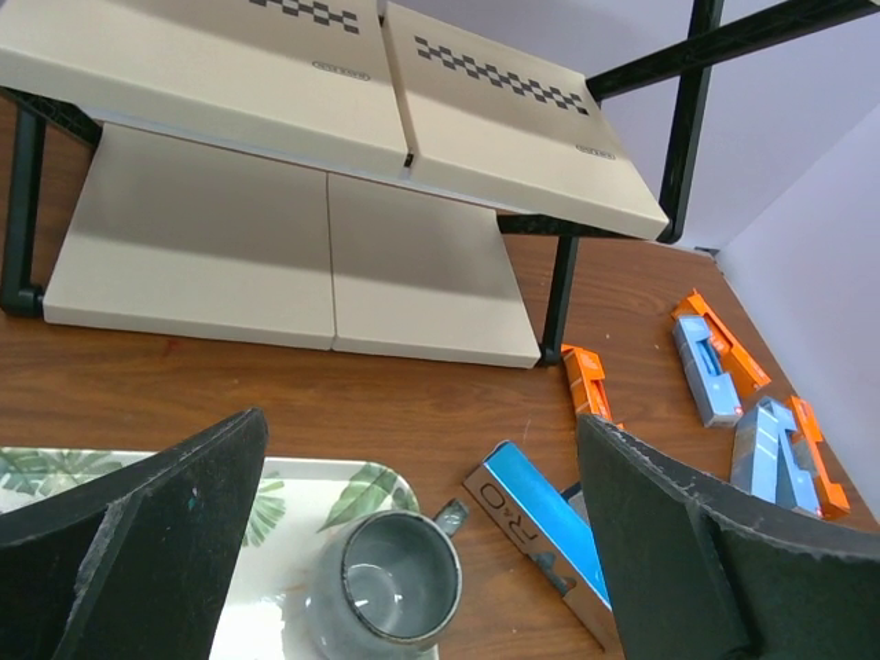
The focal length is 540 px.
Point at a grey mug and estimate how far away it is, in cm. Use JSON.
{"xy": [382, 597], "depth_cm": 39.3}
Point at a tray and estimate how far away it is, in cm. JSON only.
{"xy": [307, 498], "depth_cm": 42.2}
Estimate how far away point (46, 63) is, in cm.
27.2
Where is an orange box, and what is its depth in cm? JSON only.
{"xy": [805, 440], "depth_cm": 69.5}
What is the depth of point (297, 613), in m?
0.371
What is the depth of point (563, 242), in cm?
61.0
